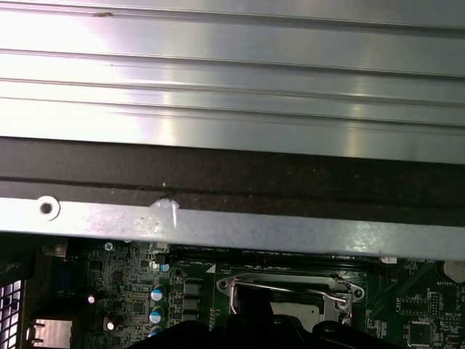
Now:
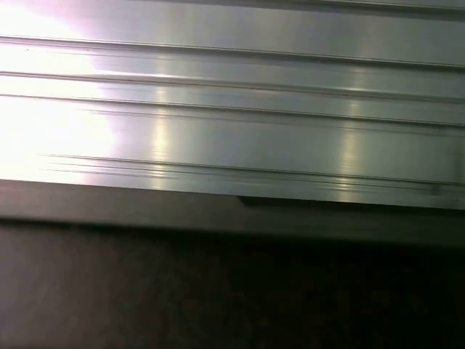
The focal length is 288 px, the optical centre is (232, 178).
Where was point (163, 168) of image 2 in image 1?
hidden
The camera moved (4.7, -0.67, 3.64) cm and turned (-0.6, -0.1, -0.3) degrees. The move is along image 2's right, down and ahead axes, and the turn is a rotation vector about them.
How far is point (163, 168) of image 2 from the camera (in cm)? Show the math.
Match in image 1: hidden, so can't triangulate
Depth by eye ≈ 21.6 cm
